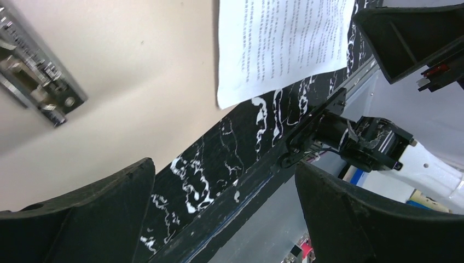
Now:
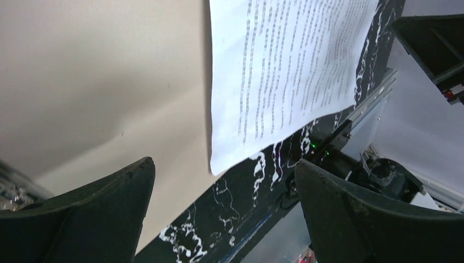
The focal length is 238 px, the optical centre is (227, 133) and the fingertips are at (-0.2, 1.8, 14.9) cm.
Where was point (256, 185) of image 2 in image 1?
[258, 136]
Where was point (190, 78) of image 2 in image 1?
[201, 0]
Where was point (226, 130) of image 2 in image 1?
[231, 62]
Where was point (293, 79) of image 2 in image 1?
[290, 26]
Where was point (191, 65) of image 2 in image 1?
out of view
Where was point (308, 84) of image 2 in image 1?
[303, 35]
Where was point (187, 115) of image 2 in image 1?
[198, 34]
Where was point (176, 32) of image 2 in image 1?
out of view
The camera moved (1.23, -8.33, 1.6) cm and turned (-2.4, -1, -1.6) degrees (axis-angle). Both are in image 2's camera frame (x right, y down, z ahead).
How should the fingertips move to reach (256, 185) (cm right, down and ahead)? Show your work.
Same point in image 1: (258, 136)
Lens distortion: small
With the camera's turn undone = (258, 136) rotated by (2.4, 1, 1.6) degrees = (262, 127)
Parallax in y = 127 - 185 = -58 px
Pixels from centre = 127 - 133 = -6 px
Depth = (focal length * move down - pixels from centre * move ahead) / parallax = (238 * (-8.33) - (-6) * 1.6) / (-58) = (-1982.54 - (-9.6)) / (-58) = -1972.94 / (-58) = 34.0 cm
Right of the camera = (x - centre x) * depth / focal length = (256 - 227) * 34.0 / 238 = 4.1 cm
Down from the camera = (y - centre y) * depth / focal length = (185 - 133) * 34.0 / 238 = 7.4 cm
Offset = (right, down, depth) - fingertips = (4.1, 7.4, 34.0) - (-0.2, 1.8, 14.9) = (4.3, 5.6, 19.1) cm
If I closed now, would that point be between the fingertips? no
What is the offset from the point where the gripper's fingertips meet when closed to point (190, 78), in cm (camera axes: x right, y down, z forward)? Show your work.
Same point in image 1: (201, 0)
Lens distortion: small
With the camera's turn undone = (201, 0) rotated by (2.4, 1, 1.6) degrees = (209, -14)
Parallax in y = -14 - 78 = -92 px
Pixels from centre = -14 - 133 = -147 px
Depth = (focal length * move down - pixels from centre * move ahead) / parallax = (238 * (-8.33) - (-147) * 1.6) / (-92) = (-1982.54 - (-235.2)) / (-92) = -1747.34 / (-92) = 19.0 cm
Right of the camera = (x - centre x) * depth / focal length = (190 - 227) * 19.0 / 238 = -3.0 cm
Down from the camera = (y - centre y) * depth / focal length = (78 - 133) * 19.0 / 238 = -4.4 cm
Offset = (right, down, depth) - fingertips = (-3.0, -4.4, 19.0) - (-0.2, 1.8, 14.9) = (-2.8, -6.2, 4.1) cm
If I closed now, would that point be between the fingertips? no
